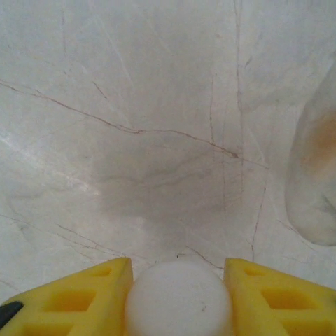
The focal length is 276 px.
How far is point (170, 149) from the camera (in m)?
0.099
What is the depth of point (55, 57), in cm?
8.6
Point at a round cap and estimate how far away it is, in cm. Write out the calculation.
Pixel: (179, 299)
Opposite edges: (127, 297), (228, 297)
Size in pixels = 228 − 127 = 101 px
Actual size ≈ 2.9 cm
Depth = focal length × actual size ÷ size in pixels = 276 × 2.9 ÷ 101 = 7.9 cm
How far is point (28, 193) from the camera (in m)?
0.104
